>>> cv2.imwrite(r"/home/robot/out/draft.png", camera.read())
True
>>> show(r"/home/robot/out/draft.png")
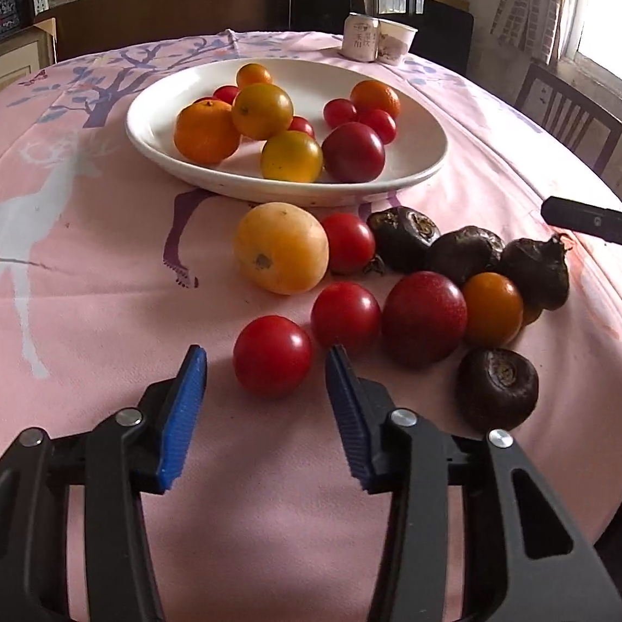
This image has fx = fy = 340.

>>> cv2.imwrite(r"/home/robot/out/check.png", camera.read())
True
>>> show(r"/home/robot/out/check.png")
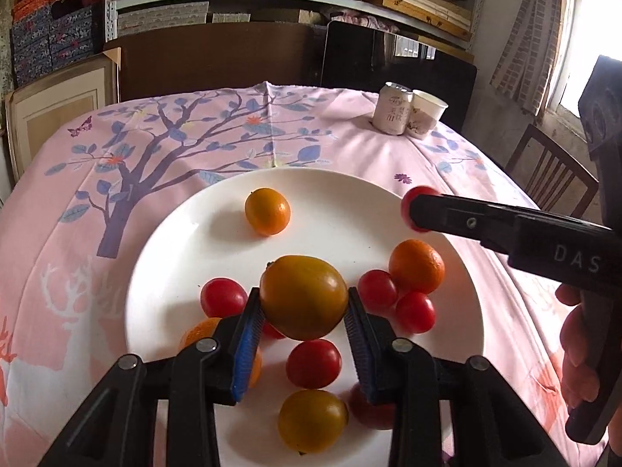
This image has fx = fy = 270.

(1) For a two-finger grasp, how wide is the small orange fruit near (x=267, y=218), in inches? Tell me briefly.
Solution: About 1.4 in across.
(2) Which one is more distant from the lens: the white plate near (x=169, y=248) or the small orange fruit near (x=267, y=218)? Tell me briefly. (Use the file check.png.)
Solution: The farther one is the small orange fruit.
